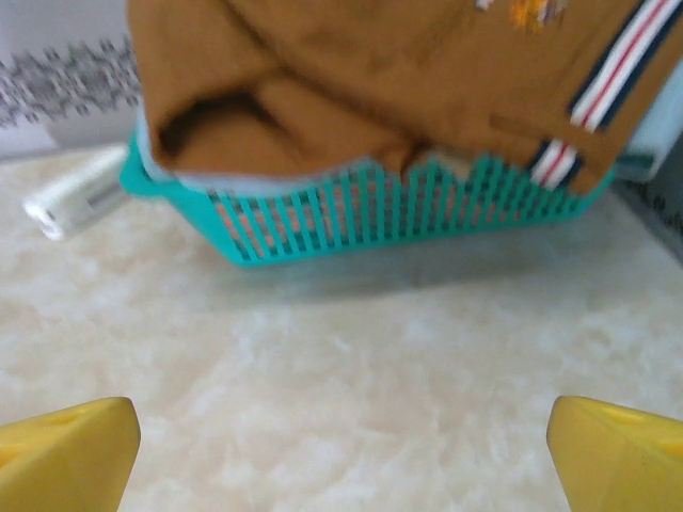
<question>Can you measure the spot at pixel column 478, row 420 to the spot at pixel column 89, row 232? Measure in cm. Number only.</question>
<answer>36.4</answer>
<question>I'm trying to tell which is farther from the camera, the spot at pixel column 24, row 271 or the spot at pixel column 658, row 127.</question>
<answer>spot at pixel column 24, row 271</answer>
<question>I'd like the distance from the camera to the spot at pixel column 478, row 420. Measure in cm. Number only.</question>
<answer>22.7</answer>
